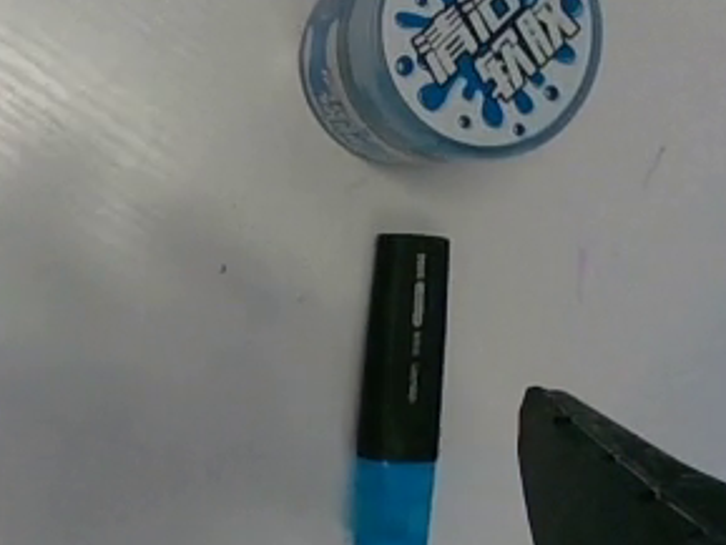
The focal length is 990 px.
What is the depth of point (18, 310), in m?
0.30
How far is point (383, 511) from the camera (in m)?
0.32
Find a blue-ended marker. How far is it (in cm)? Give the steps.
Location: (400, 395)
Endpoints: (362, 393), (440, 398)
Apparent span = sqrt((440 - 362)^2 + (398 - 393)^2) = 78 px
Physical span ≈ 2.5 cm
Depth = focal length * physical span / apparent span = 990 * 2.5 / 78 = 31.7 cm
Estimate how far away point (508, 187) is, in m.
0.33
